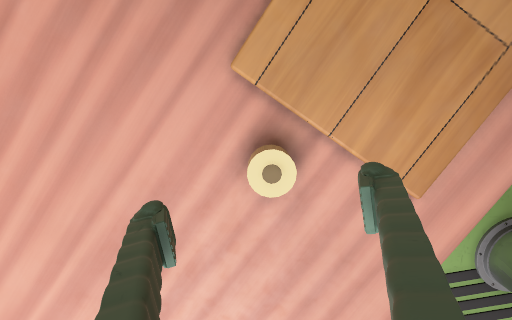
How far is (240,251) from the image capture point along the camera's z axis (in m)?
0.49

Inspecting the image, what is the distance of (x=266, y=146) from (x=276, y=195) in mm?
74

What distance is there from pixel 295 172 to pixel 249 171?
2.53 inches

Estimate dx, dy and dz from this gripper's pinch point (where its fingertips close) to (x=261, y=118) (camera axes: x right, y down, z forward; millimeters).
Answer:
(2, -98, 222)

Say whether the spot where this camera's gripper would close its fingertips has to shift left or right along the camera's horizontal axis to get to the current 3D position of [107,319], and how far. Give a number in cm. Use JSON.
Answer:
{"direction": "left", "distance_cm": 5.8}

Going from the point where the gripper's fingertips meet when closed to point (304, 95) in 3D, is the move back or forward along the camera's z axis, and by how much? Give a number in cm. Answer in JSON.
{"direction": "forward", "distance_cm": 19.8}

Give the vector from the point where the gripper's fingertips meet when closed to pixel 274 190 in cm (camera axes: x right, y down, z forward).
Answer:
(2.0, 0.8, 19.6)

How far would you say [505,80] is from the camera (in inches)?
16.73

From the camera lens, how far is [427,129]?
1.438ft

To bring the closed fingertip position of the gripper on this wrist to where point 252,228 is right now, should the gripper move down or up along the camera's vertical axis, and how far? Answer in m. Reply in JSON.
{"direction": "down", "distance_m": 0.075}

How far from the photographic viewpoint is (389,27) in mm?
411

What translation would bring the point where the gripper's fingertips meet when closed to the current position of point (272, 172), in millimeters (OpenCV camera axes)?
(17, -18, 189)

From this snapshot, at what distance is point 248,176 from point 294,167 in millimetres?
66

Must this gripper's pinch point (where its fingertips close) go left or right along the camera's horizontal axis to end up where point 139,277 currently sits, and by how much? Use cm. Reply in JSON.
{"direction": "left", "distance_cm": 5.7}

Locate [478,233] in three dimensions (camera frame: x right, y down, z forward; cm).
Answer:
(53.8, 17.8, 73.0)

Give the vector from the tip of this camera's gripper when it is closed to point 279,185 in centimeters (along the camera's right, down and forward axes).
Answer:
(2.7, 0.1, 19.5)

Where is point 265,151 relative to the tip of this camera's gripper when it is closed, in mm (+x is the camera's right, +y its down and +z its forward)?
(7, -47, 185)

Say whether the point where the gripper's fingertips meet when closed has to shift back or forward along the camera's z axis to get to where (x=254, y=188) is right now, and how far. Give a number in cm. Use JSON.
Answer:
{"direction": "forward", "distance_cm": 19.6}

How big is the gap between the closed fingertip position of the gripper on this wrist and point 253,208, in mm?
254

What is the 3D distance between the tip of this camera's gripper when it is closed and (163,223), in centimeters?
7.6
